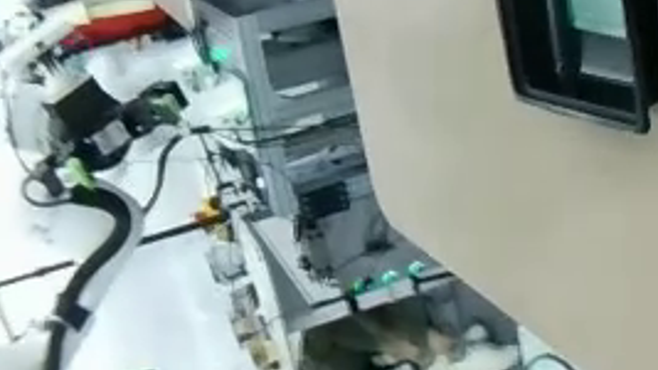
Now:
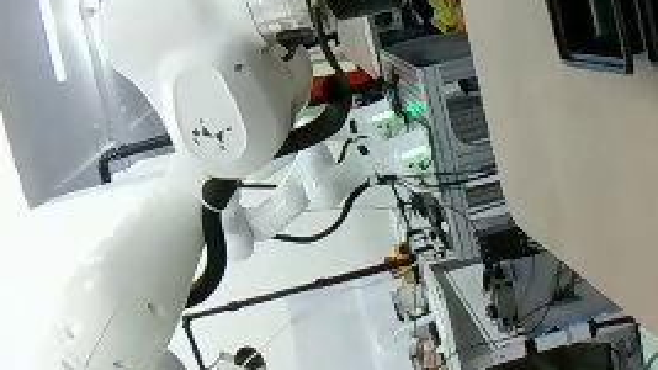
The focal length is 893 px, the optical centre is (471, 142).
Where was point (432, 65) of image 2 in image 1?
[248, 14]
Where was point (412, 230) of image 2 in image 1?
[223, 183]
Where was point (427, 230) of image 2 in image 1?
[238, 183]
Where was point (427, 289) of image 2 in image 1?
[243, 248]
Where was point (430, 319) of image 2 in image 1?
[248, 280]
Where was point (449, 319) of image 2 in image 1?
[270, 281]
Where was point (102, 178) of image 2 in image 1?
out of view
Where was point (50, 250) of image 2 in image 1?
out of view
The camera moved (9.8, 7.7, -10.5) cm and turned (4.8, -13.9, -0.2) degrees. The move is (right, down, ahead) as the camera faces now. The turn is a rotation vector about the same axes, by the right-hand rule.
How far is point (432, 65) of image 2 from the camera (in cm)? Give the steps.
Match in image 1: (248, 14)
Lens distortion: too large to triangulate
Depth ≈ 271.2 cm
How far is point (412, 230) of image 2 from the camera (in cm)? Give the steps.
Match in image 1: (223, 183)
Lens distortion: too large to triangulate
Depth ≈ 297.3 cm
